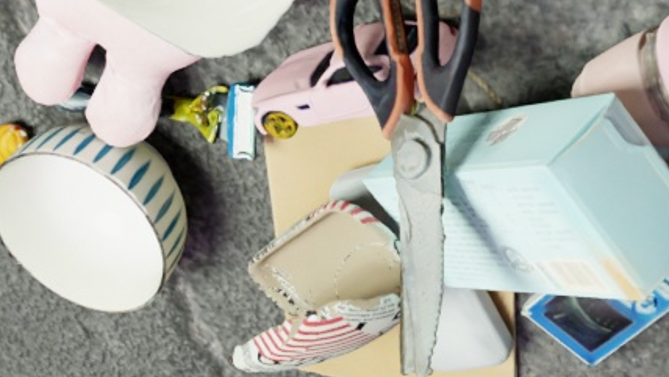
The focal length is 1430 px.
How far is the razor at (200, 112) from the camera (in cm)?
81.4
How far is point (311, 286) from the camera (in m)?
0.741
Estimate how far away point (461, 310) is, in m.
0.774
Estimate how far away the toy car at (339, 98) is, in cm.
72.1
